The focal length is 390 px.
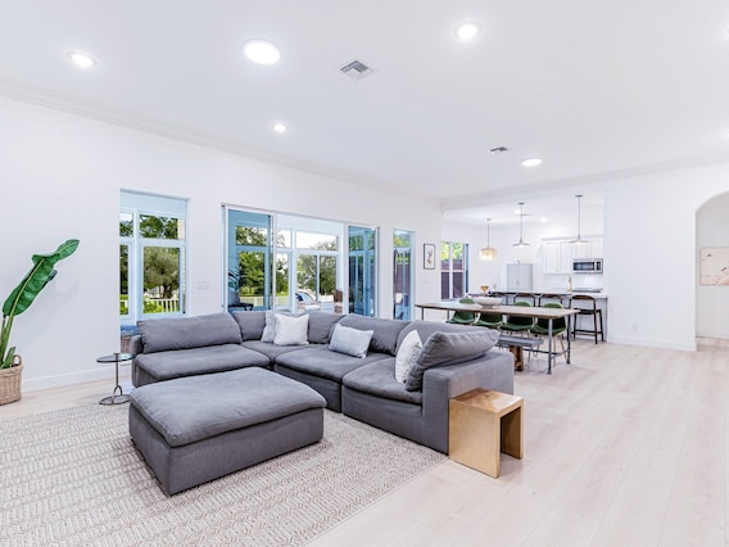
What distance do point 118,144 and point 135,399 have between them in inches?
124

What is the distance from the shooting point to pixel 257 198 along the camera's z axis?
220 inches

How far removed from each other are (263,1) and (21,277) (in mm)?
3491

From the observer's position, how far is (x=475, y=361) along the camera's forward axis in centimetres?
290

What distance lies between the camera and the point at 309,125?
4597 mm

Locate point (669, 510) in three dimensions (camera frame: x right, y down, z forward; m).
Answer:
(1.53, 1.19, 1.93)

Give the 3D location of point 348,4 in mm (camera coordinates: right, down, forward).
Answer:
(-103, -1746, 2521)

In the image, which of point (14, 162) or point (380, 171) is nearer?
point (14, 162)

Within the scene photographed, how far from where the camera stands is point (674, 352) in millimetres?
5706

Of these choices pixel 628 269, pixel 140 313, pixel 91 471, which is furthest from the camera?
pixel 140 313

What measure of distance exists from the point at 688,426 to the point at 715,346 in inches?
184

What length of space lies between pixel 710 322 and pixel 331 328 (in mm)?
7505

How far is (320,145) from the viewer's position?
17.5 feet

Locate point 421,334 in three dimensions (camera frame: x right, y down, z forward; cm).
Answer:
(53, 57, 359)

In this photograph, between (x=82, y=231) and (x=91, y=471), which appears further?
(x=82, y=231)

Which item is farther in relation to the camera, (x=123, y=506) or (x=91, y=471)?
(x=91, y=471)

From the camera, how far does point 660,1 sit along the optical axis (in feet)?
8.04

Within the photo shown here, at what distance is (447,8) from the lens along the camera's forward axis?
2.54 meters

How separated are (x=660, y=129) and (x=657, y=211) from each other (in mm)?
1988

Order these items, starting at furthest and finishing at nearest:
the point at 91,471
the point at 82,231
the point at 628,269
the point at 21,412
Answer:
the point at 628,269
the point at 82,231
the point at 21,412
the point at 91,471

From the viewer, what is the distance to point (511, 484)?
2185 millimetres

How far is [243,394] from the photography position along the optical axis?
2538 mm

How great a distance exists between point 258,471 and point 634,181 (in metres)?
6.92
